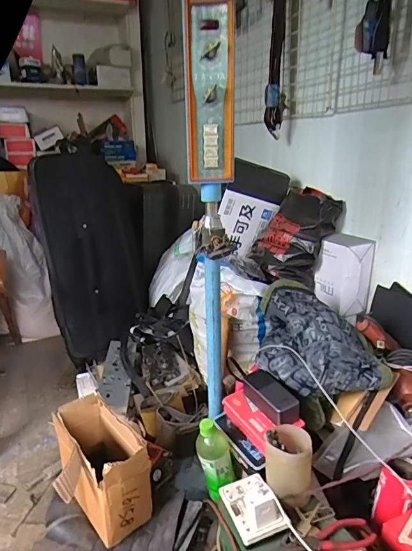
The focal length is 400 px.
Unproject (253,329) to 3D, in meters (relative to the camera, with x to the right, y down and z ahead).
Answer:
(0.118, 0.136, 1.005)

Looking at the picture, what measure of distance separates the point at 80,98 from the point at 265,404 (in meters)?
1.38

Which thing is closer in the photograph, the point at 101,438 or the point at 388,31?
the point at 388,31

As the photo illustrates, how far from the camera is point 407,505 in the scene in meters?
0.69

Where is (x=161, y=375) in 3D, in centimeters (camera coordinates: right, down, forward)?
(-12.1, 27.4, 109.3)

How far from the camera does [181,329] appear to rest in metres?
1.17

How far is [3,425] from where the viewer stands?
1.09 meters

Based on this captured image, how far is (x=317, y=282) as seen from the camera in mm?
1051

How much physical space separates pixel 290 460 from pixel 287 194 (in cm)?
70.9

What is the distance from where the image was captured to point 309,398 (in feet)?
2.72

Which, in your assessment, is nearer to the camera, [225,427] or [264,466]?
[264,466]

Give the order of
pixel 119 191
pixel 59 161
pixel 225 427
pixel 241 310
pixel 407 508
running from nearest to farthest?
pixel 407 508, pixel 225 427, pixel 241 310, pixel 59 161, pixel 119 191

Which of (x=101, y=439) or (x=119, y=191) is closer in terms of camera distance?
(x=101, y=439)

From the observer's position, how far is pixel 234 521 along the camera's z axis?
2.130 ft

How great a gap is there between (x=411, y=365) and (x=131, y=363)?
71.0cm

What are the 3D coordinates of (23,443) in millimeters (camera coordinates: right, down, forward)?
(-476, 436, 1022)

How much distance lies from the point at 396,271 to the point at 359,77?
0.43 m

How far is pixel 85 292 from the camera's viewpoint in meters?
1.21

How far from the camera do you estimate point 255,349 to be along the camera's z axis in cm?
101.8

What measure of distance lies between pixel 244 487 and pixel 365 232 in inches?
25.14

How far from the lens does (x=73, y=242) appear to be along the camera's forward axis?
116.5cm

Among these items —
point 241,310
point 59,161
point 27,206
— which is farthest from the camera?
point 27,206

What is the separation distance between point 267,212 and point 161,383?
0.55 meters
